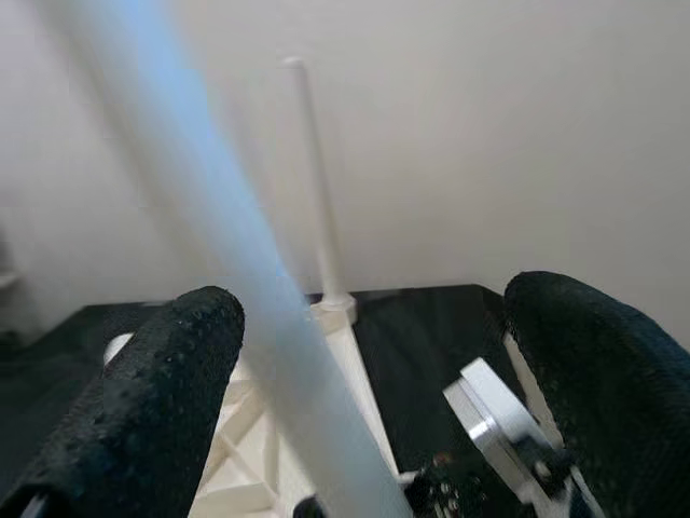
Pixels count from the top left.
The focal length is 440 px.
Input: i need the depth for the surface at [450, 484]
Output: 0.240m
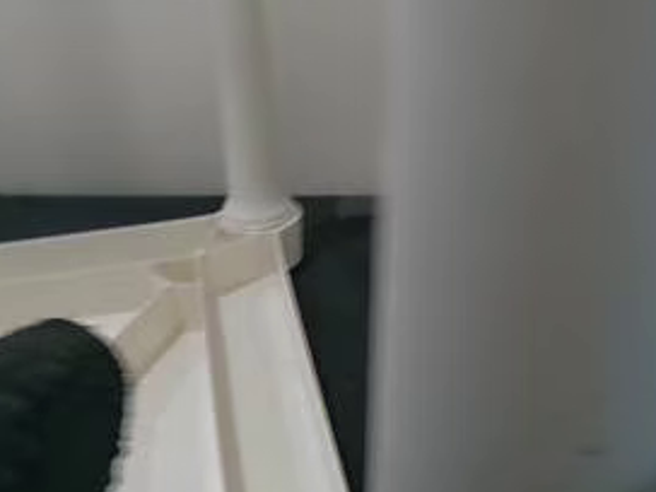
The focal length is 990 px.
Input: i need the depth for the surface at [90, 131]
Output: 0.776m
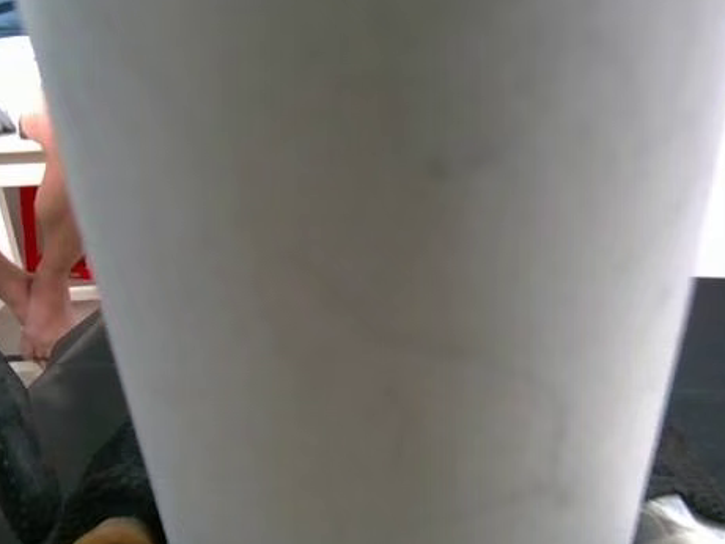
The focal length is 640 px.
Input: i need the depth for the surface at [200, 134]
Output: 0.045m
